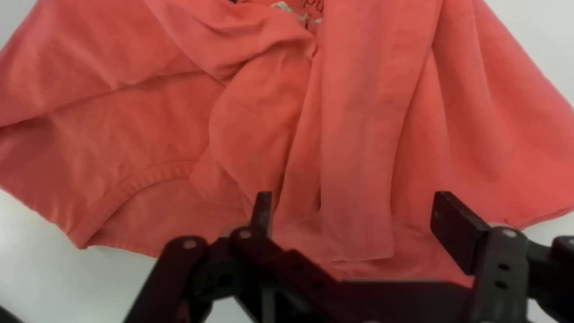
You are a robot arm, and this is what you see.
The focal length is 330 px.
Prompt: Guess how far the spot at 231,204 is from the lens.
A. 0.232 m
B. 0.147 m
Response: A. 0.232 m

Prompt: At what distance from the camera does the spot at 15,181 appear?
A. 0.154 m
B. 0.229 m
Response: B. 0.229 m

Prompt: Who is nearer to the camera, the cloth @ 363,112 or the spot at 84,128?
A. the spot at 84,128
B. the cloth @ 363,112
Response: B. the cloth @ 363,112

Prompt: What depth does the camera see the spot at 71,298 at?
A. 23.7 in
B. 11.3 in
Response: B. 11.3 in

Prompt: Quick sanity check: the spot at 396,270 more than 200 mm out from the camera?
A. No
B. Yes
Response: B. Yes

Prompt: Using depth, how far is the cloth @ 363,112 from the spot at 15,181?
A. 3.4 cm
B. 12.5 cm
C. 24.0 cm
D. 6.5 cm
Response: C. 24.0 cm

